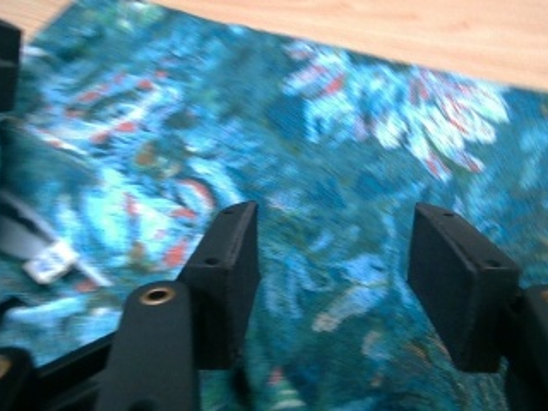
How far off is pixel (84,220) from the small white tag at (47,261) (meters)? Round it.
approximately 0.02 meters
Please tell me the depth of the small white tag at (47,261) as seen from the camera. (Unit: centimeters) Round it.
approximately 16 centimeters
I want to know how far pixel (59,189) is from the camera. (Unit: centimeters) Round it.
approximately 18 centimeters
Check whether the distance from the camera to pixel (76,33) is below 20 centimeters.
no
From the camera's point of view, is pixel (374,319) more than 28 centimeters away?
no
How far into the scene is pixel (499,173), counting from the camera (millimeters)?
approximately 143 millimeters
